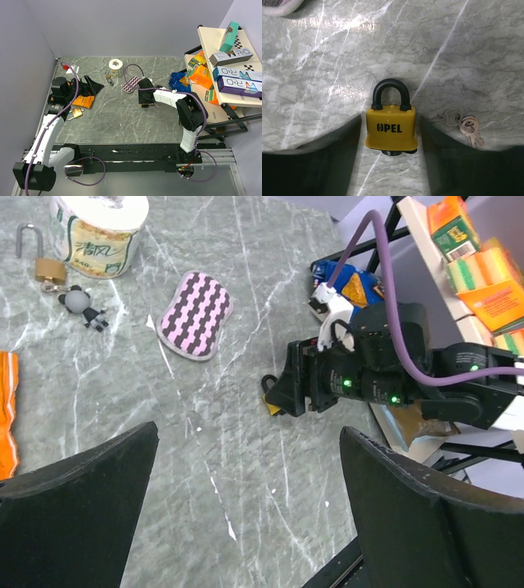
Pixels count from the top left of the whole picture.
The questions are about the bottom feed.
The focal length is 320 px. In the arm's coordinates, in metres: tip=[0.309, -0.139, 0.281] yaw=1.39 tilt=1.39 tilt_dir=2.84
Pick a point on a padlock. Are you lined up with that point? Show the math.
Padlock: at (272, 408)
Where the gripper would land if it went straight down: (121, 500)
Offset right in the image: about 0.191 m
Offset up in the image: about 0.155 m
Image right, in the arm's axes = (cos(yaw), sin(yaw)) = (cos(1.39), sin(1.39)) = (0.180, 0.984)
Image up, in the arm's axes = (-sin(yaw), cos(yaw)) = (-0.984, 0.180)
Move = offset right * image right + offset up * image up = 0.191 * (0.180, 0.984) + 0.155 * (-0.984, 0.180) = (-0.118, 0.216) m
New position = tip + move = (0.309, -0.139) + (-0.118, 0.216) = (0.191, 0.077) m
Distance to move = sqrt((-0.118)^2 + 0.216^2) = 0.246 m
Lined up (within 0.02 m)? 0.246 >= 0.02, so no
